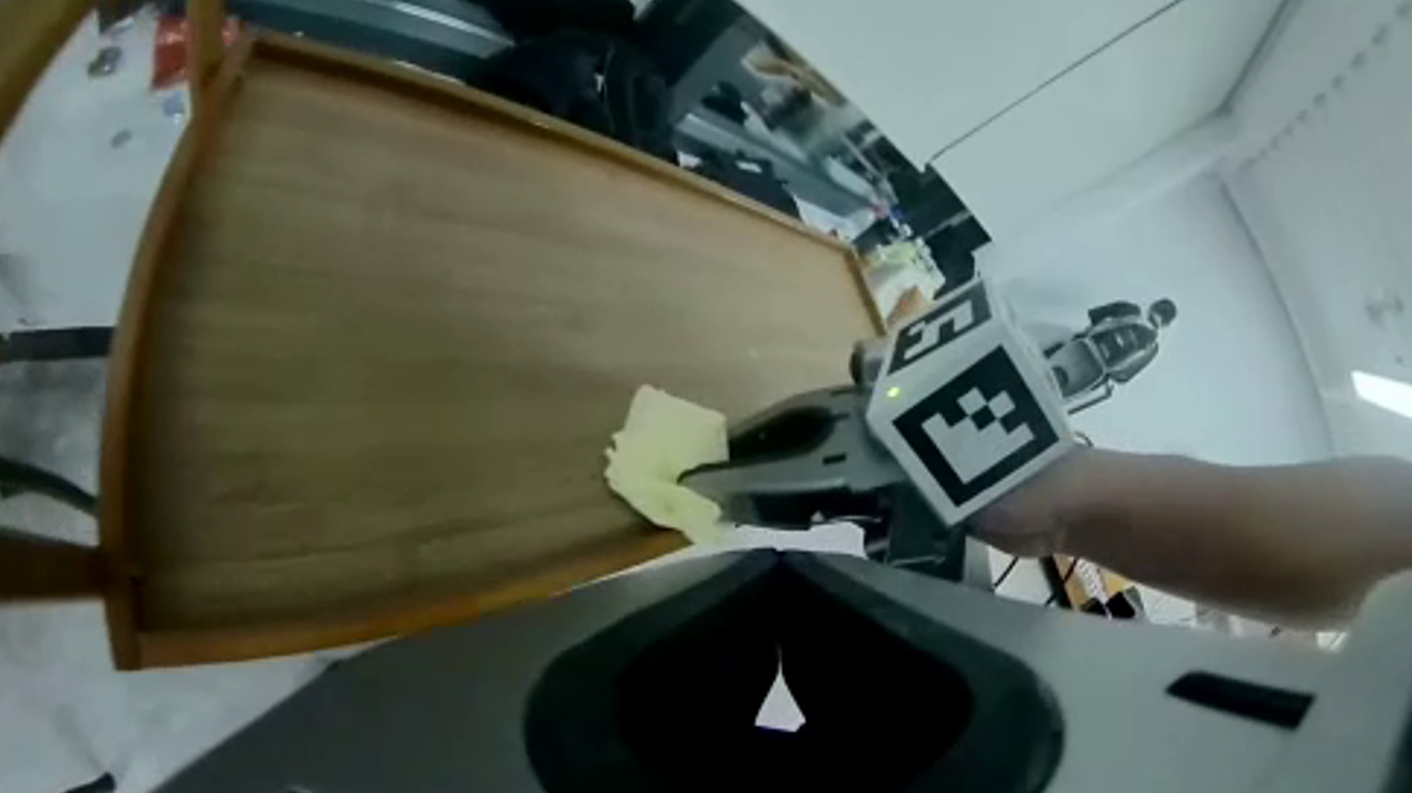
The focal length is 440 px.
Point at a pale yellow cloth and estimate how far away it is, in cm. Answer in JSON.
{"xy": [663, 438], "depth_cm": 23.9}
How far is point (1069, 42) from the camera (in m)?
0.900
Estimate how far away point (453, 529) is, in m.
0.158
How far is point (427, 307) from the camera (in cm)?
18.5
